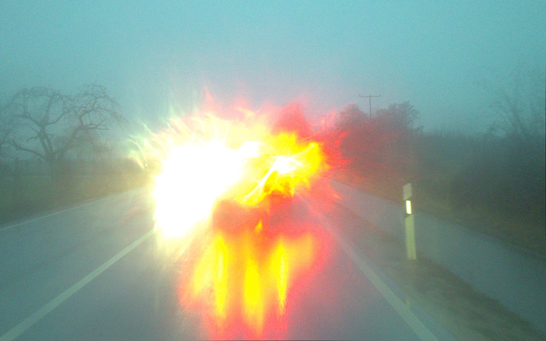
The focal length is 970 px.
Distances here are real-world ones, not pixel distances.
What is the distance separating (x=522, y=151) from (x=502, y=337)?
16.1 meters

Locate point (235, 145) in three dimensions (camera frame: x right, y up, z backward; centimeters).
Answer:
(-74, 45, -2019)

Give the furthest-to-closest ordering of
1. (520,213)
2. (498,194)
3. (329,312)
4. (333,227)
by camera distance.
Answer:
(498,194) > (520,213) > (333,227) > (329,312)

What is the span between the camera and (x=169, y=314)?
8.80m

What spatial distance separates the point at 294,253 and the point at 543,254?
17.5 feet

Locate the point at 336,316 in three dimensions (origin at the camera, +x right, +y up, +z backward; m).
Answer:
(0.60, -1.35, -8.90)

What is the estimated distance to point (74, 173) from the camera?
4680cm

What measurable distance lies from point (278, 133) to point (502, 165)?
11195 mm

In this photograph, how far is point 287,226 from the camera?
2030 centimetres

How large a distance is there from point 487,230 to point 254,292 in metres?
5.33

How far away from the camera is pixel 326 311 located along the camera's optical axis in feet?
31.1

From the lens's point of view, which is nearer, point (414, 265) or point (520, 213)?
point (414, 265)

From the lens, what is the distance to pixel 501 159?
95.1ft

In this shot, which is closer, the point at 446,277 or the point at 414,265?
the point at 446,277

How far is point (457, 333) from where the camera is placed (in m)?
8.43

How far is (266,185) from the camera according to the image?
20302mm

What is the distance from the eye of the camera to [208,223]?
20.3m

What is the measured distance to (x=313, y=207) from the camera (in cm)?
2044

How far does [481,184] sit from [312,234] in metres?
9.69

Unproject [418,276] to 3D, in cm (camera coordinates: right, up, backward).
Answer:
(189, -140, -1255)

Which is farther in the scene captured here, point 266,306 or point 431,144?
point 431,144

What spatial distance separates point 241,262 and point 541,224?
6.43 metres

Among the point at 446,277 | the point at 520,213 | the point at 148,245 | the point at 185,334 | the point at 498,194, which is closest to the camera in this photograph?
the point at 185,334
